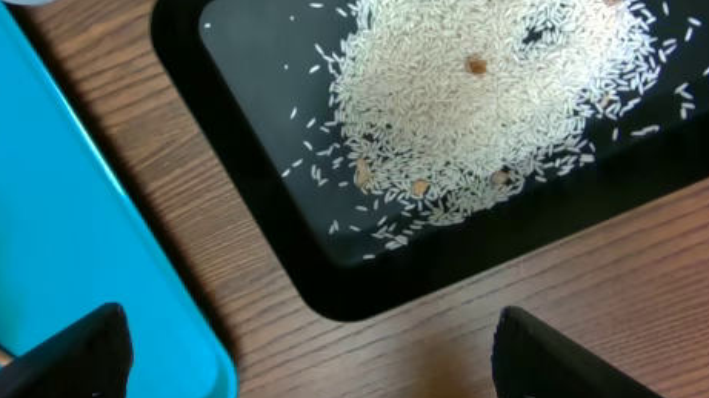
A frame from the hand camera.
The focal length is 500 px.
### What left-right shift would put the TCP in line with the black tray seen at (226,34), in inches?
For the black tray seen at (226,34): 1.8 inches to the left.

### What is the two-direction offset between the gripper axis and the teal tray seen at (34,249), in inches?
To line the gripper up with the teal tray seen at (34,249) in its own frame, it should move 6.7 inches to the left and 4.4 inches down.

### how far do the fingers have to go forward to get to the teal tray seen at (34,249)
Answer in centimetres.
Something like 17.8 centimetres.

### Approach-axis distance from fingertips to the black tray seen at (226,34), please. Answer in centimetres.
19.1 centimetres ahead.

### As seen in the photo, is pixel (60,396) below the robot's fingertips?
Yes.

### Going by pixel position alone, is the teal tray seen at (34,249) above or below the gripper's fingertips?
The teal tray seen at (34,249) appears above the gripper's fingertips in the picture.

